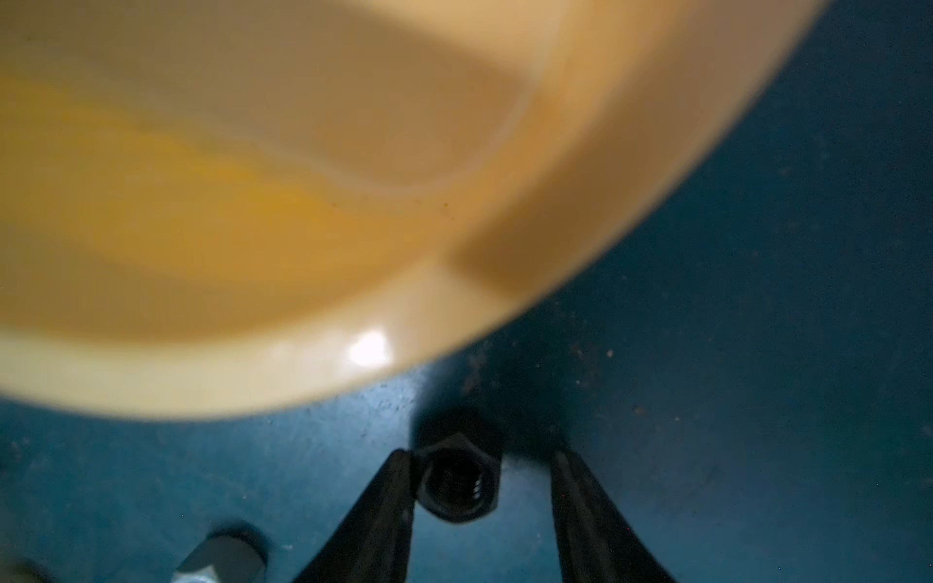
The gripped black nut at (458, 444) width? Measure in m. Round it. Roughly 0.02 m.
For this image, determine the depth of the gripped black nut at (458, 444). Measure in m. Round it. Roughly 0.08 m.
